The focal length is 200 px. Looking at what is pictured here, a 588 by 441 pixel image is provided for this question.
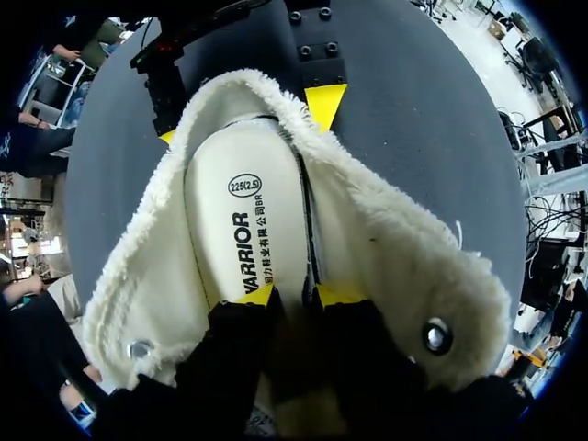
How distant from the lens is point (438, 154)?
0.355ft

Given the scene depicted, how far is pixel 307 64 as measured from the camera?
79 millimetres

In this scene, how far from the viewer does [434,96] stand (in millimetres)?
107

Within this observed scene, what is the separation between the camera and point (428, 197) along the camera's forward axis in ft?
0.361

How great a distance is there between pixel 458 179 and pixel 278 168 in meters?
0.132

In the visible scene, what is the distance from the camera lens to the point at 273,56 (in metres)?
0.121

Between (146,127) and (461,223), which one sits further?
(146,127)

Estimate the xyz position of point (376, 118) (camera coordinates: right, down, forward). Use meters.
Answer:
(0.055, -0.068, 0.113)

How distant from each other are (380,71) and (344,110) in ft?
0.184

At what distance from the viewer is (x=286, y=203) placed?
0.325ft

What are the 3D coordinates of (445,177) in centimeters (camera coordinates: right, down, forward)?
(10.7, -2.8, 10.8)

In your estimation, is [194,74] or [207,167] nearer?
[207,167]

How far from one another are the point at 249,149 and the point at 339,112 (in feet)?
0.220

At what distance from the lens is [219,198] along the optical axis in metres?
0.098

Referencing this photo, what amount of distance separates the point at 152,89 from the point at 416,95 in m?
0.194

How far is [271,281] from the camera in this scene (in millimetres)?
101
